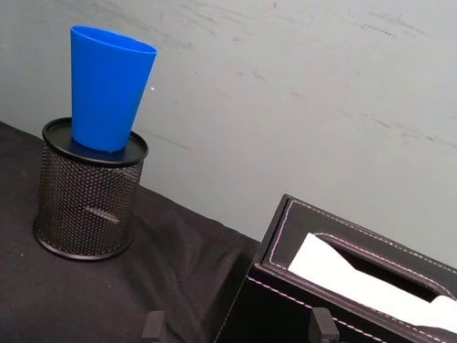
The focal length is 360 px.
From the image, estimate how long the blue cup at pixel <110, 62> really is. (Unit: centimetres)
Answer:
9.3 centimetres.
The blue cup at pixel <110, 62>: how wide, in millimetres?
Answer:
51 millimetres.
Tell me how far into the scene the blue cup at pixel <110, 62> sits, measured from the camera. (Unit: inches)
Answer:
9.6 inches.
